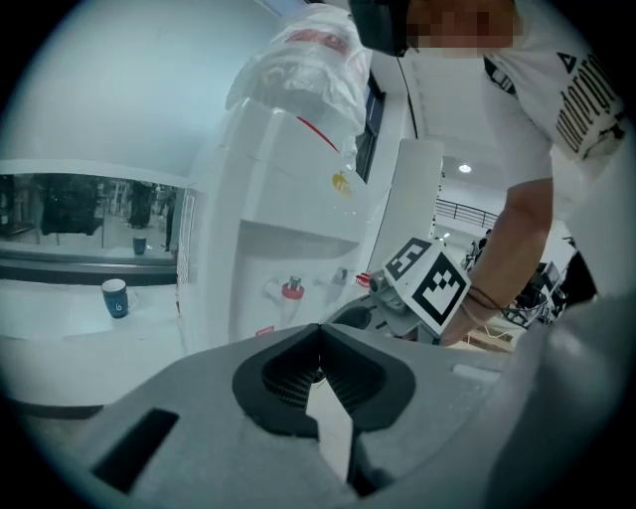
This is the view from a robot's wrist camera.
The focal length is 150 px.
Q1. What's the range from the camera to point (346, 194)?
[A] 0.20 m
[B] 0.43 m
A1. A

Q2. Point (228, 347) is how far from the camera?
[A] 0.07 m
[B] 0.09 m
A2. A

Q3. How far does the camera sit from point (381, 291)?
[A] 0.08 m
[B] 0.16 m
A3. B

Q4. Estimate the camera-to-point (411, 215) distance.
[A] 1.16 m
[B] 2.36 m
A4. A

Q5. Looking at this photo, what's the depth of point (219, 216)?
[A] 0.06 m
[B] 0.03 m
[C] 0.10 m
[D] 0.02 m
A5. C

